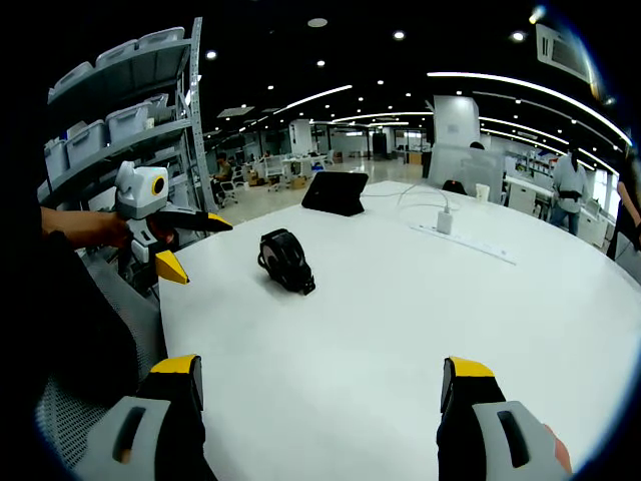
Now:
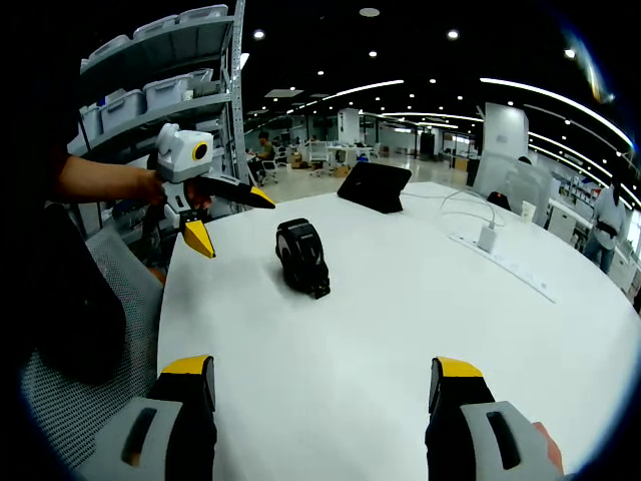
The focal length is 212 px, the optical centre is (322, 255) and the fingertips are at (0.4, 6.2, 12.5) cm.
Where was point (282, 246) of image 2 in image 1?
[268, 254]
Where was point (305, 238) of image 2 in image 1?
[288, 245]
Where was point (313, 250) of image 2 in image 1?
[297, 253]
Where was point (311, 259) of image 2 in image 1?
[296, 261]
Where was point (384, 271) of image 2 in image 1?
[358, 264]
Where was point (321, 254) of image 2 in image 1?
[302, 256]
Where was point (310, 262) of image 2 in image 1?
[295, 264]
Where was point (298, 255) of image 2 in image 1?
[285, 259]
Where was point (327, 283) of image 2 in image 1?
[312, 280]
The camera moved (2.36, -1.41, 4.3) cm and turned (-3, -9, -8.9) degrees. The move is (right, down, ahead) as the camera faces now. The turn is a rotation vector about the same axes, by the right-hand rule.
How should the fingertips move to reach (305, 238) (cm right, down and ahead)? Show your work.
Match in image 1: (288, 245)
Lens distortion: small
Corrected for the turn = (288, 245) rotated by (3, 9, 8.9) degrees = (324, 232)
Parallax in x = 324 - 305 = 19 px
Pixels from centre = 324 - 322 = 2 px
Depth = (focal length × move right - pixels from centre × move ahead) / parallax = (212 × 2.36 - 2 × 4.3) / 19 = (500.32 - 8.6) / 19 = 491.72 / 19 = 25.9 cm
Right of the camera = (x - centre x) × depth / focal length = (305 - 322) × 25.9 / 212 = -2.1 cm
Down from the camera = (y - centre y) × depth / focal length = (238 - 255) × 25.9 / 212 = -2.1 cm
From the fingertips = (right, down, depth) - fingertips = (-2.1, -2.1, 25.9) - (0.4, 6.2, 12.5) = (-2.5, -8.3, 13.4) cm
If I closed now, would that point be between the fingertips? no
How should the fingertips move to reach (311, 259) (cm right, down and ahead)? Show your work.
Match in image 1: (296, 261)
Lens distortion: too large to triangulate
Depth by eye ≈ 26.9 cm
Right of the camera = (x - centre x) × depth / focal length = (311 - 322) × 26.9 / 212 = -1.4 cm
Down from the camera = (y - centre y) × depth / focal length = (259 - 255) × 26.9 / 212 = 0.5 cm
From the fingertips = (right, down, depth) - fingertips = (-1.4, 0.5, 26.9) - (0.4, 6.2, 12.5) = (-1.8, -5.7, 14.4) cm
If I closed now, would that point be between the fingertips? no
